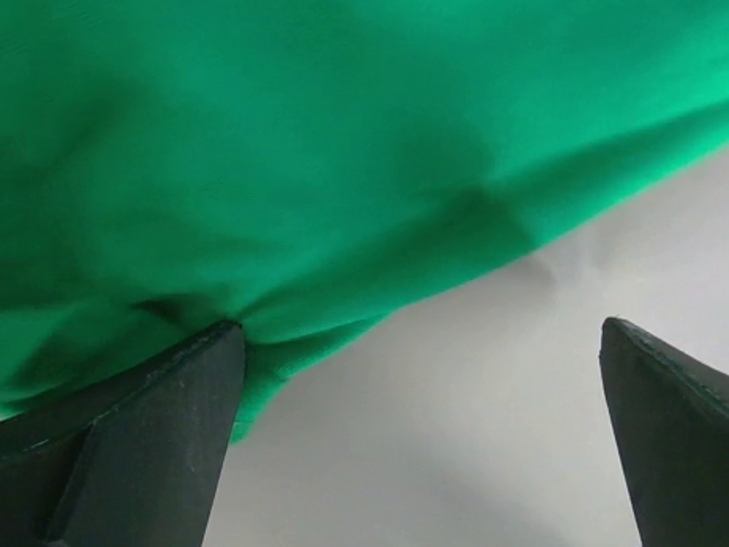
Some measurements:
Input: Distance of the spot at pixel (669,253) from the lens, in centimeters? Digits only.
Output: 15.4
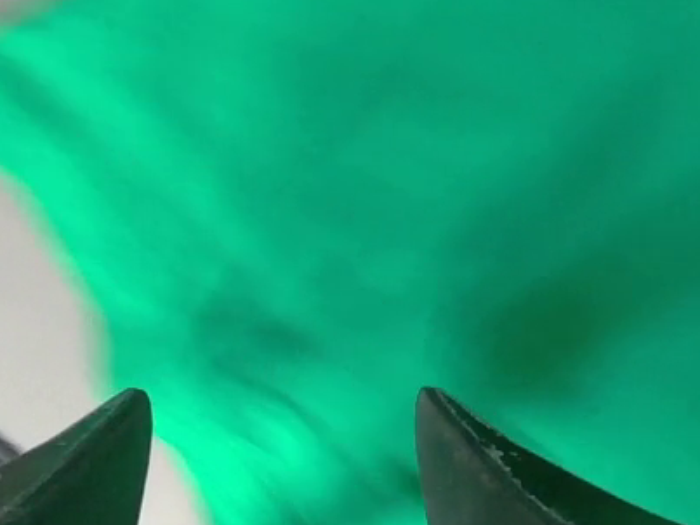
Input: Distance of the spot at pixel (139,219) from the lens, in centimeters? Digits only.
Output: 16.0
